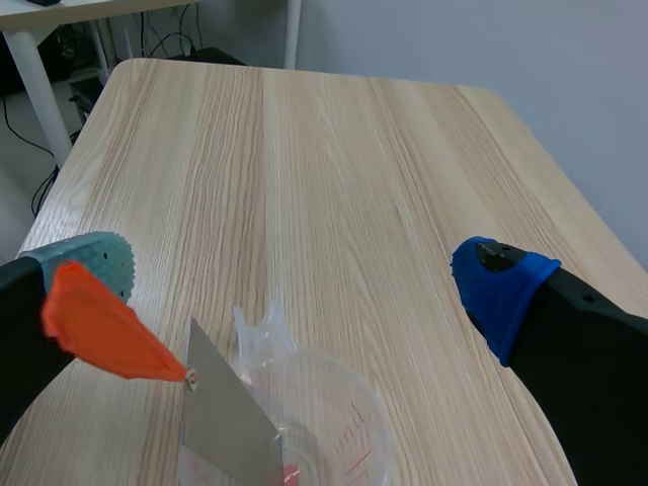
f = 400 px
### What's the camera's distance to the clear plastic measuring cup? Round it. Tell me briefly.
The camera is 0.26 m from the clear plastic measuring cup.

